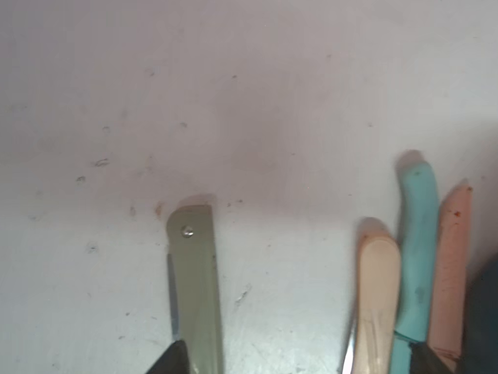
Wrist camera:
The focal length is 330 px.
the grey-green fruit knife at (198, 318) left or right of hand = Left.
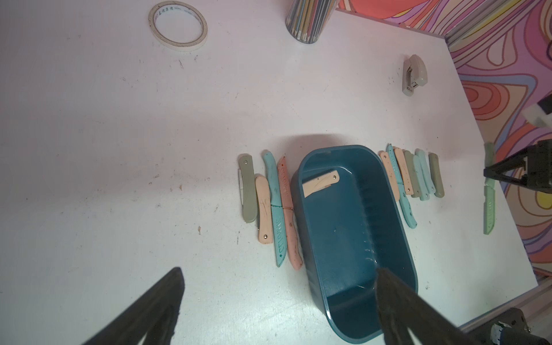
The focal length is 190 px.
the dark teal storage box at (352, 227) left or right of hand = Right.
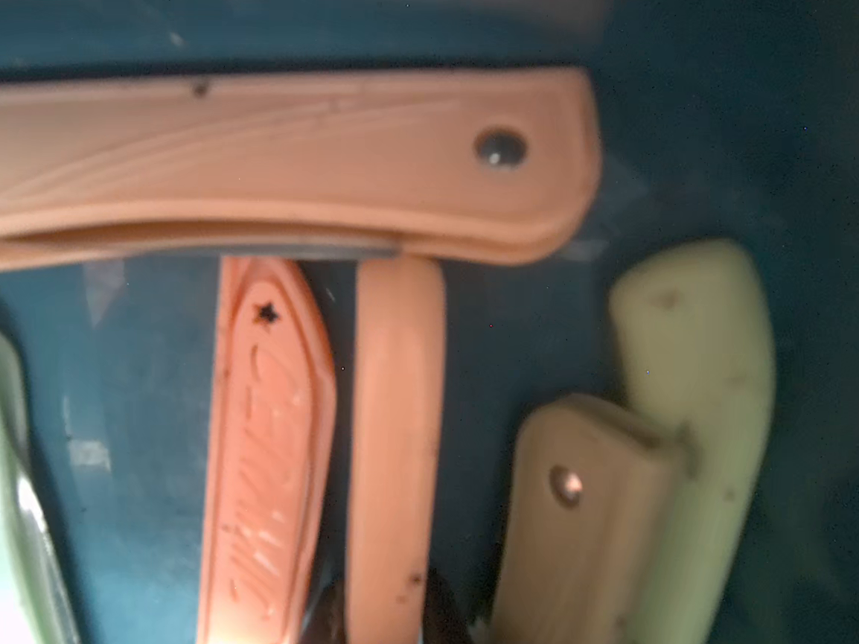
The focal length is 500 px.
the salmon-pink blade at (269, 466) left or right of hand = Left.
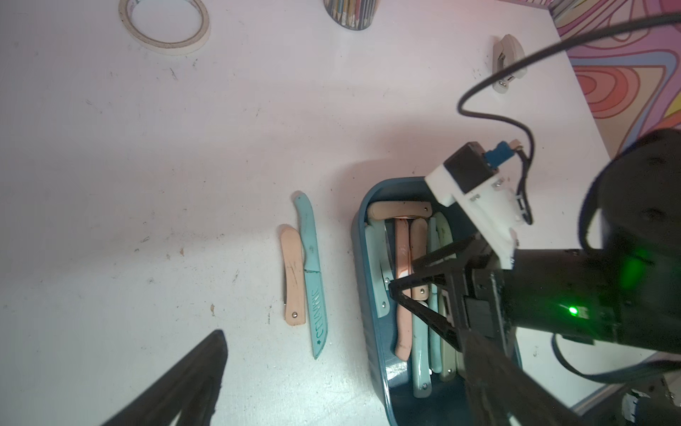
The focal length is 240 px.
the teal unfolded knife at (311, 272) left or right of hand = Left.
